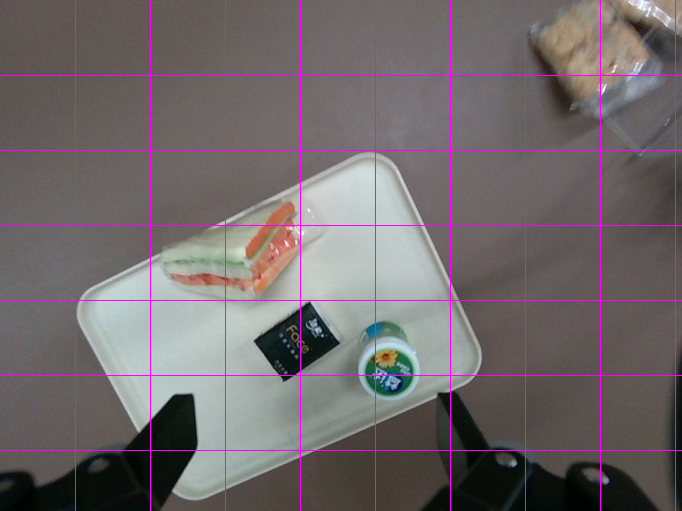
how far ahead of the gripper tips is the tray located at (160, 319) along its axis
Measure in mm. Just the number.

288

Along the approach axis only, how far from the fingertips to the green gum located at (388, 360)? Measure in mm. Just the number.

198

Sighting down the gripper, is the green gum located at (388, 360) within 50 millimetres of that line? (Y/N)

N

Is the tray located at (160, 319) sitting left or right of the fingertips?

left

